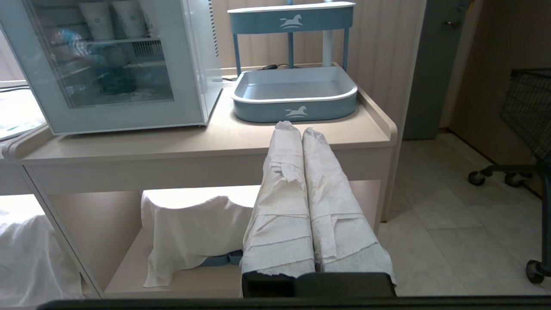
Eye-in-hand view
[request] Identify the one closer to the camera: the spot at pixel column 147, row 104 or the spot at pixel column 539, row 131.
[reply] spot at pixel column 147, row 104
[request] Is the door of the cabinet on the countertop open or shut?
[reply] It is shut.
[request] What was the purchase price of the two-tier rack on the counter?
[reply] The photo cannot tell.
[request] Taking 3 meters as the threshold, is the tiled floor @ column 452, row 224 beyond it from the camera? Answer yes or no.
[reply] No
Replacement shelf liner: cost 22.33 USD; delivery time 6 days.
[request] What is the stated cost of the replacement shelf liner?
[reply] The stated cost of the replacement shelf liner is 22.33 USD.
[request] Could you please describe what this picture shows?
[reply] Two gripper fingers wrapped in white material extend towards a pale wooden counter that holds a glass-fronted cabinet and a blue and white two-tier rack, with part of a wheeled cart visible on the right.
